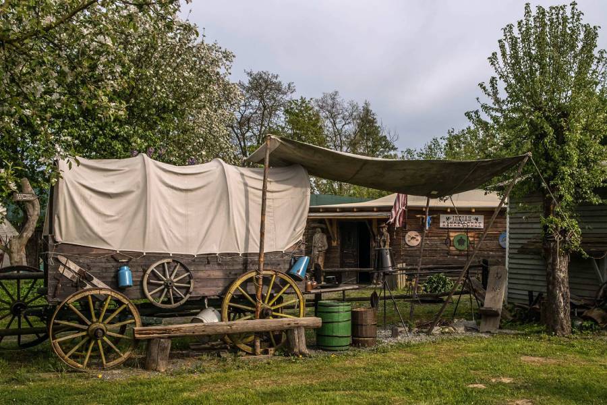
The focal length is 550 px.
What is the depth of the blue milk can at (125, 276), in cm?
713.3
